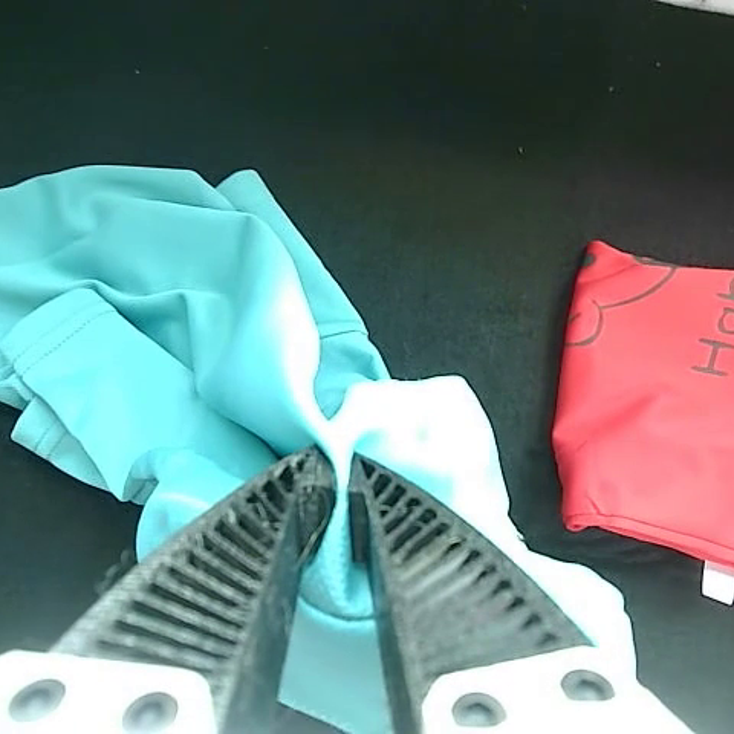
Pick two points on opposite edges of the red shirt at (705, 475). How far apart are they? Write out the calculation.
Actual span ~ 14.5 cm
Edge pixels: (701, 589), (713, 270)
Span in pixels = sqrt((713 - 701)**2 + (589 - 270)**2) = 319 px
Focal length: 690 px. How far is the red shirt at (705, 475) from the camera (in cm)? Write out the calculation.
Depth = focal length * actual span / span in pixels = 690 * 14.5 / 319 = 31.4 cm
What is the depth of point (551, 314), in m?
0.338
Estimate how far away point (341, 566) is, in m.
0.132
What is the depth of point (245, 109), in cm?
36.4
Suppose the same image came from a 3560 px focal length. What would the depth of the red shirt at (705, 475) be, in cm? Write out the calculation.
Depth = focal length * actual span / span in pixels = 3560 * 14.5 / 319 = 161.8 cm
